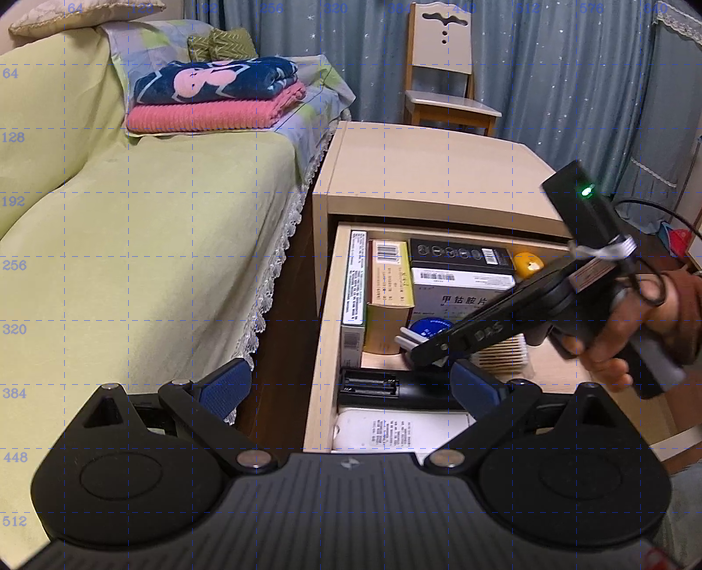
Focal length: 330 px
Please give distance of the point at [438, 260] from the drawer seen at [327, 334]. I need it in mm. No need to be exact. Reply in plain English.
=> About 159 millimetres.
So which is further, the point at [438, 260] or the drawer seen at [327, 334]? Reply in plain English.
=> The point at [438, 260] is farther.
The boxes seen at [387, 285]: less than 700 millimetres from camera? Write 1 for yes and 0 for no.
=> 1
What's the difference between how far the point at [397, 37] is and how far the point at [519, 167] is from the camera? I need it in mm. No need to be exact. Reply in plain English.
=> by 962 millimetres
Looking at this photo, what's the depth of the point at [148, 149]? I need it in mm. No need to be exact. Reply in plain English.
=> Around 714 millimetres.
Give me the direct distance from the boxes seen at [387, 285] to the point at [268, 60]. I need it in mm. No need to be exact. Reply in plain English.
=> That's roughly 958 millimetres.
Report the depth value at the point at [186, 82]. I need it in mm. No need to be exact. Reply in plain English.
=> It's 757 millimetres away.
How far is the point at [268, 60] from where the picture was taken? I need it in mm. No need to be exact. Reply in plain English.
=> About 854 millimetres.
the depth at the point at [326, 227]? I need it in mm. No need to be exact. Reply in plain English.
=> About 376 millimetres from the camera.
